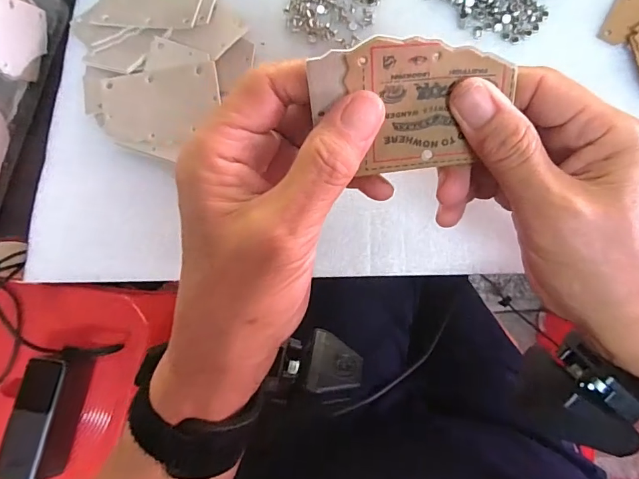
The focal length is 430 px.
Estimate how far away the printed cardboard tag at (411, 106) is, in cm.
17.8
